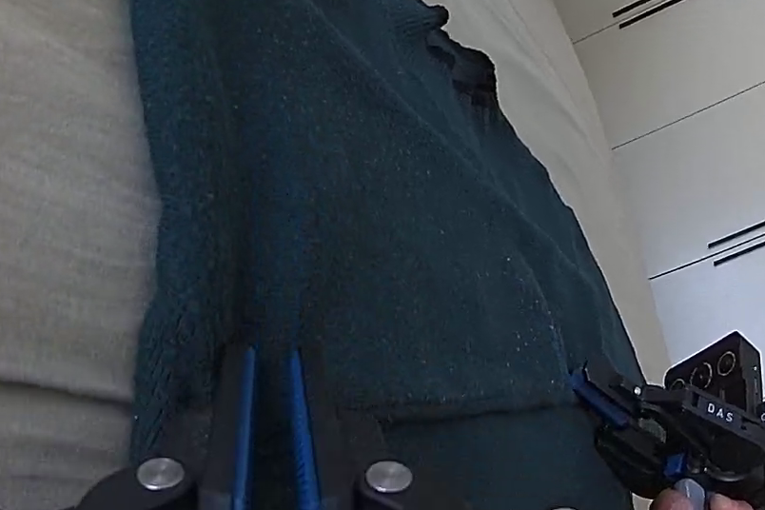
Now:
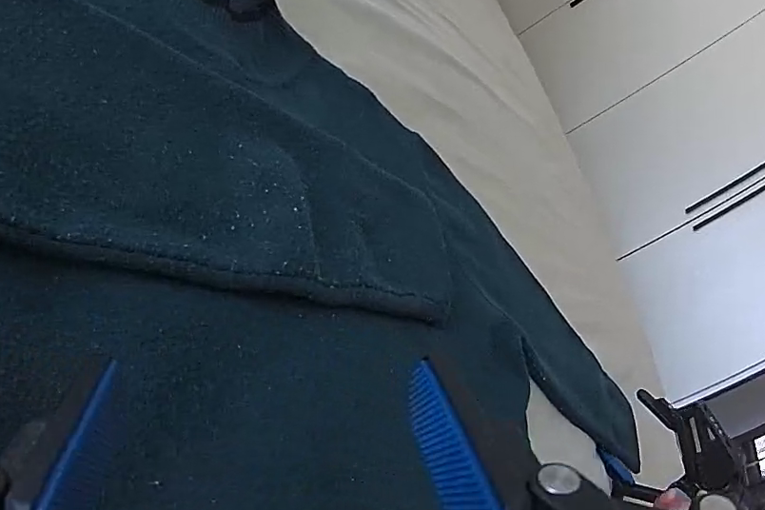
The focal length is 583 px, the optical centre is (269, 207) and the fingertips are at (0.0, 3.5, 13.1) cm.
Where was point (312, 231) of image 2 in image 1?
[557, 345]
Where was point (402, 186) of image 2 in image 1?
[579, 276]
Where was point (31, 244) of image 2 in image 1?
[444, 414]
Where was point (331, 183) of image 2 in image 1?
[549, 286]
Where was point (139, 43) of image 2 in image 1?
[449, 159]
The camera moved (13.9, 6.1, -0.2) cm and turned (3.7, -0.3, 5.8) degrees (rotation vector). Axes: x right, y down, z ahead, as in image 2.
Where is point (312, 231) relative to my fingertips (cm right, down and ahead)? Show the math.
In image 1: (557, 345)
Lens distortion: too large to triangulate
Depth ≈ 27.7 cm
Right of the camera = (x − centre x) × depth ÷ focal length = (312 − 269) × 27.7 ÷ 583 = 2.0 cm
Down from the camera = (y − centre y) × depth ÷ focal length = (231 − 207) × 27.7 ÷ 583 = 1.1 cm
Offset = (right, down, depth) − fingertips = (2.0, 1.1, 27.7) − (0.0, 3.5, 13.1) = (2.0, -2.4, 14.6) cm
Is that point where the fingertips would close? no
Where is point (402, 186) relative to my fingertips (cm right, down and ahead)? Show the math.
In image 1: (579, 276)
Lens distortion: too large to triangulate
Depth ≈ 37.1 cm
Right of the camera ≈ 8.7 cm
Down from the camera ≈ -1.4 cm
Offset = (right, down, depth) − fingertips = (8.7, -1.4, 37.1) − (0.0, 3.5, 13.1) = (8.7, -4.9, 24.0) cm
Is that point where the fingertips would close? no
